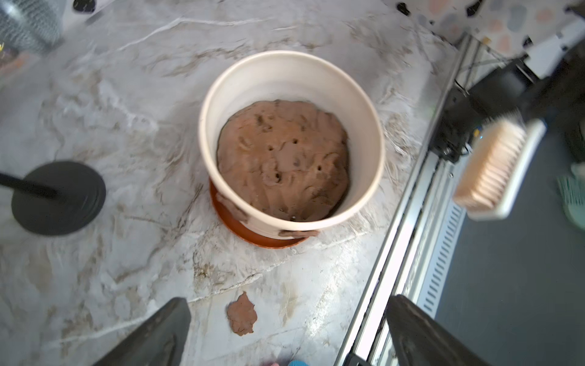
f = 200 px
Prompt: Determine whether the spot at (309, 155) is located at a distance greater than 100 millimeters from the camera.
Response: yep

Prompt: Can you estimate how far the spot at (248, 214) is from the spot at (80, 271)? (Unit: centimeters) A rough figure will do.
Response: 30

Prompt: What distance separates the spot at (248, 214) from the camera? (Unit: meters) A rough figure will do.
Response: 0.19

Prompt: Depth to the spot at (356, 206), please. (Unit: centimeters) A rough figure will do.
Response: 21

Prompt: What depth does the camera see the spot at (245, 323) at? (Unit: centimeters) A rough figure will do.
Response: 31

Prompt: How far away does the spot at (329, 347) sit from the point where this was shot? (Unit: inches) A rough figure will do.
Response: 13

